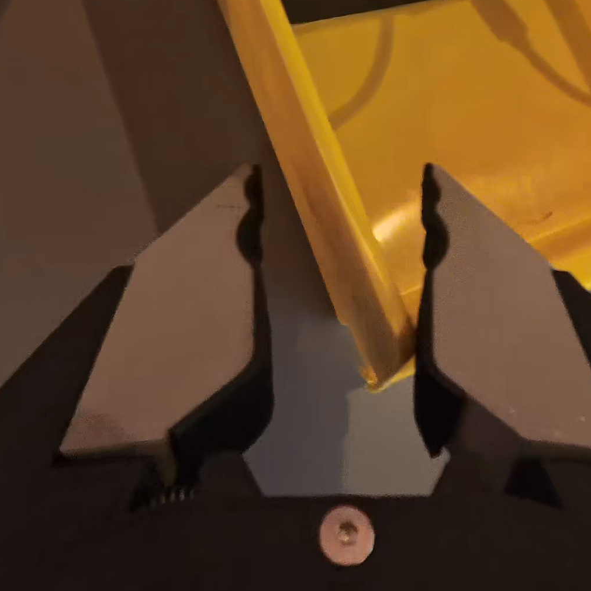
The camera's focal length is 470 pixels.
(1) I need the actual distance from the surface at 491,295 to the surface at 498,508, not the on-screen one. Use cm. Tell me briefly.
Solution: They're about 4.0 cm apart.
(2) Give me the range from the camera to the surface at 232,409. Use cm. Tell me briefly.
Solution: The surface at 232,409 sits about 7.4 cm away.
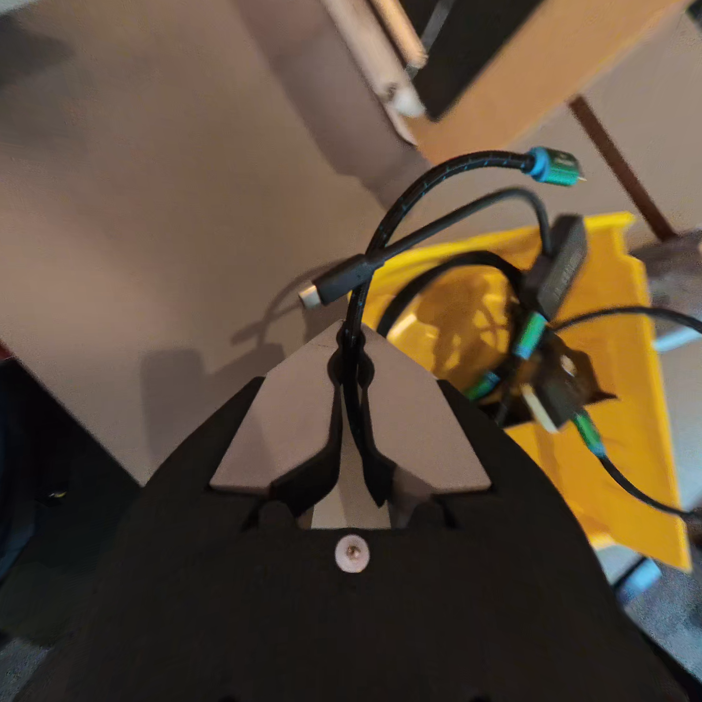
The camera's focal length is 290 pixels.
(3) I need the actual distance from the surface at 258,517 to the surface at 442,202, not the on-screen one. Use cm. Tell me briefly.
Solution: They're about 32.6 cm apart.
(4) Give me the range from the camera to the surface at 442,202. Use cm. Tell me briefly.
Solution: The surface at 442,202 sits about 30.2 cm away.
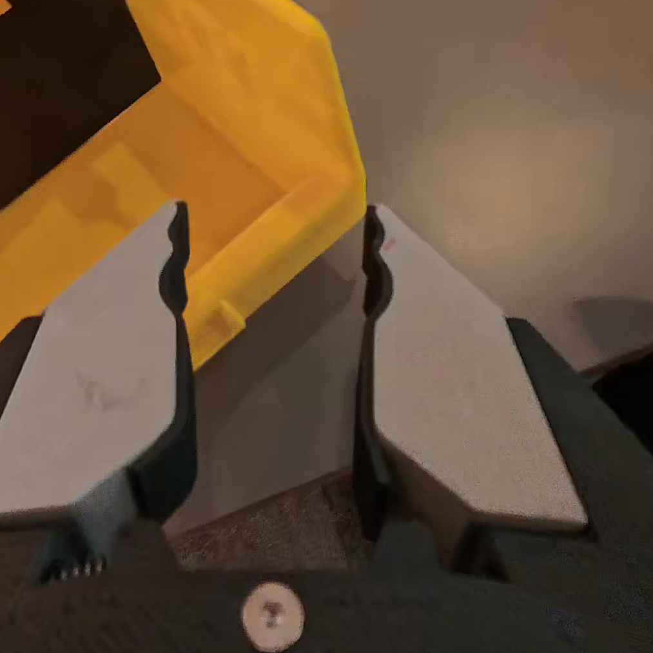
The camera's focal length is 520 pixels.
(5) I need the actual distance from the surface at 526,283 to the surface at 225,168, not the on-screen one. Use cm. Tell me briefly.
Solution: They're about 14.0 cm apart.
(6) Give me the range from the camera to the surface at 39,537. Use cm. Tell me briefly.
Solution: The surface at 39,537 sits about 6.1 cm away.
